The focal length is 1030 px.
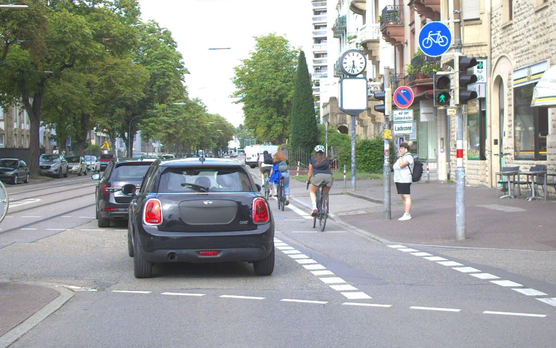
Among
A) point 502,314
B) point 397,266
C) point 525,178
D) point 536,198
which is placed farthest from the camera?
point 525,178

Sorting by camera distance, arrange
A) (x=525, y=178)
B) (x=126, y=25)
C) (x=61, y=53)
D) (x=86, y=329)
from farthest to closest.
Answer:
(x=126, y=25) → (x=61, y=53) → (x=525, y=178) → (x=86, y=329)

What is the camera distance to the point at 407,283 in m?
11.9

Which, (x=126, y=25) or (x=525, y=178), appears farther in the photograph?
(x=126, y=25)

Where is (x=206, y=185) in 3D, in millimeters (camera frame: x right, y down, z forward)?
(-842, 140, 12160)

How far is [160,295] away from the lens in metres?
11.0

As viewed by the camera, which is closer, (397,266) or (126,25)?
(397,266)

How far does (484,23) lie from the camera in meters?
34.0

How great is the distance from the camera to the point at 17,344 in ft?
26.7

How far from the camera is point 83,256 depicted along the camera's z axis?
593 inches

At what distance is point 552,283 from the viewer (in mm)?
11920

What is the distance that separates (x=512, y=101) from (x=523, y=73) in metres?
1.25

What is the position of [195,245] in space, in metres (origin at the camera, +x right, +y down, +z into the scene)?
(-0.92, 0.79, 11.59)

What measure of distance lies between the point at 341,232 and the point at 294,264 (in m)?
6.46

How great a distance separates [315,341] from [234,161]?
14.3 feet

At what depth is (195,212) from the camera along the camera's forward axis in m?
11.6

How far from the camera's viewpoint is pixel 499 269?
13245 mm

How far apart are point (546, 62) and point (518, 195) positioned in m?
3.76

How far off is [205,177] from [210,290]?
334 centimetres

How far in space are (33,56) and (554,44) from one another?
39314mm

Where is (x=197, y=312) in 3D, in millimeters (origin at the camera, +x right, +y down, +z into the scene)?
(-762, 1301, 9771)

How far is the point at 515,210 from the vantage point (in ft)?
75.0

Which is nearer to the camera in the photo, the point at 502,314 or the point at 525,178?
the point at 502,314
